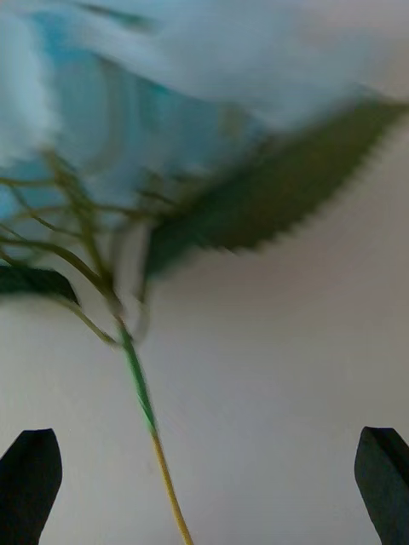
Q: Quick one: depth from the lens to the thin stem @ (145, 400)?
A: 13.9 centimeters
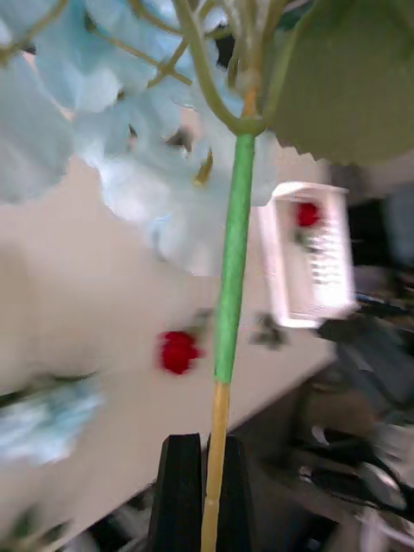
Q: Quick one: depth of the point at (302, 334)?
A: 101.0 centimeters
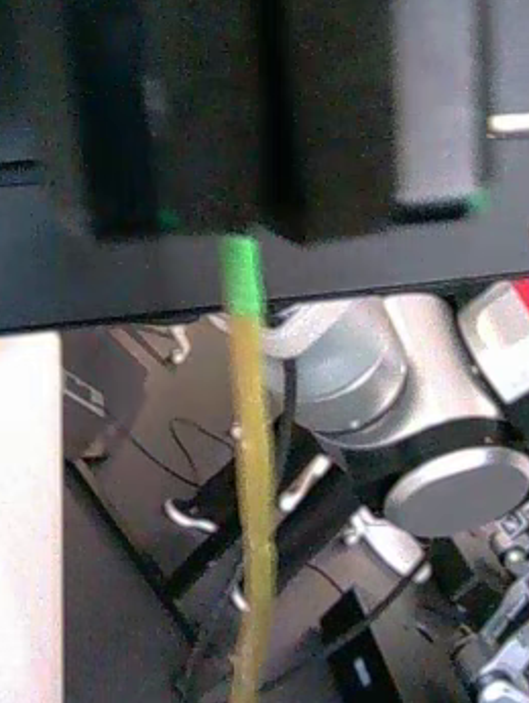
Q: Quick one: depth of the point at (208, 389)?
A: 376.9 centimeters
